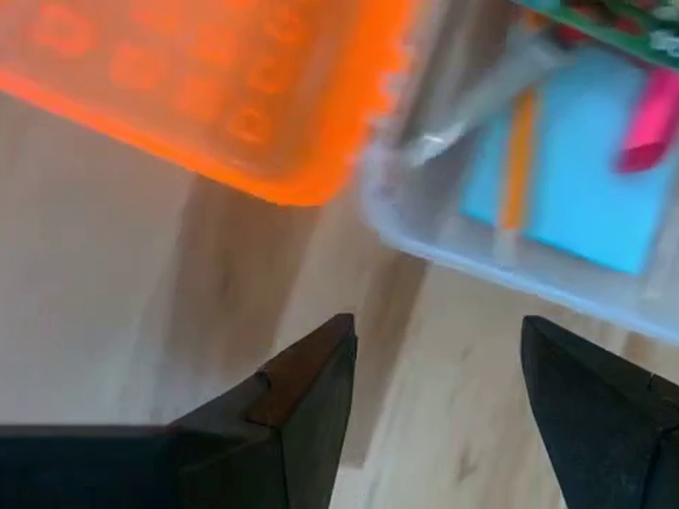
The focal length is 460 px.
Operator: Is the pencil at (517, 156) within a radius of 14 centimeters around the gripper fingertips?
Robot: Yes.
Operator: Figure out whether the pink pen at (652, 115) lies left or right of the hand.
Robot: Right.
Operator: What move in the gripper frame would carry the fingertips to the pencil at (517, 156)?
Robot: Right: 3.1 centimeters, then up: 3.4 centimeters, then forward: 7.4 centimeters.
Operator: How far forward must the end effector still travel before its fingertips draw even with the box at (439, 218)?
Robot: 7.0 centimeters.
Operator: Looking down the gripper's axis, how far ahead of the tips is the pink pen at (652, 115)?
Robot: 8.4 centimeters.
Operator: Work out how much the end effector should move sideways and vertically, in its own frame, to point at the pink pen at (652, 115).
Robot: Right: 8.3 centimeters, then up: 4.8 centimeters.
